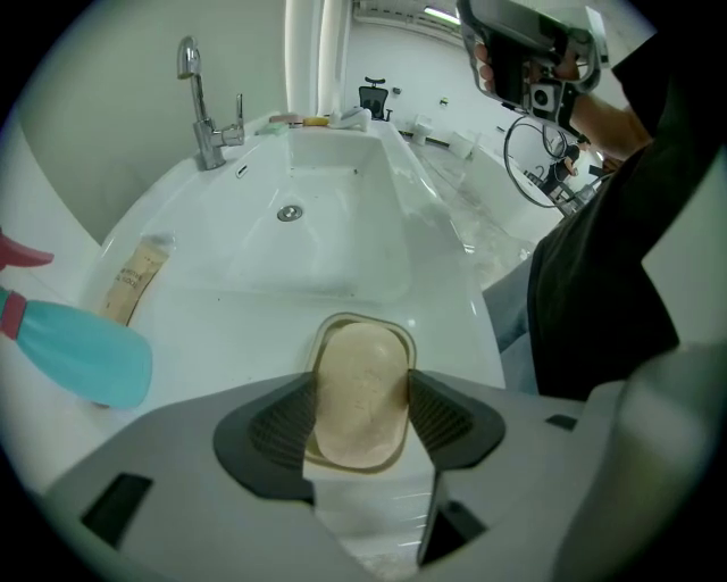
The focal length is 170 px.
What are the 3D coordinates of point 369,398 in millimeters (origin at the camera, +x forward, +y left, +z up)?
(81, -3, -57)

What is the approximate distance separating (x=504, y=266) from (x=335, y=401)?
192.2cm

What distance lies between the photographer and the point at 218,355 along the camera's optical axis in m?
0.11

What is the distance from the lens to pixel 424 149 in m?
2.88

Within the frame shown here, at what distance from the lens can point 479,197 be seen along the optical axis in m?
1.92

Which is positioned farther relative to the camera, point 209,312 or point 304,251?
point 304,251

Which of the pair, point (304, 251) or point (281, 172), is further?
point (281, 172)

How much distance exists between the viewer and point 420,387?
77 mm

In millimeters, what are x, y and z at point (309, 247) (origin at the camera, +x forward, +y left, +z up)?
(351, 114, 93)

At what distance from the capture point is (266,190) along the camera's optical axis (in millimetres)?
378

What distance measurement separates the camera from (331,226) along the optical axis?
388 millimetres

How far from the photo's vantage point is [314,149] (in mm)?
465

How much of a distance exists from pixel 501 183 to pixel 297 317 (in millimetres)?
2664

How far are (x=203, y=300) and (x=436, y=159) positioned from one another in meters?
3.82

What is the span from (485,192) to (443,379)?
2.74 metres

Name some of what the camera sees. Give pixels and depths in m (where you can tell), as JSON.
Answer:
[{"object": "flat tan tube", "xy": [136, 277]}, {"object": "curved chrome tap", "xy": [202, 105]}, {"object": "pink trigger", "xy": [21, 254]}, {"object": "white ceramic washbasin", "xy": [451, 263]}, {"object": "shallow clear soap dish", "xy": [329, 327]}, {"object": "round metal drain", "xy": [292, 211], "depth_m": 0.400}]

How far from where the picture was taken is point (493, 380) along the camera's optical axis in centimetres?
12.3
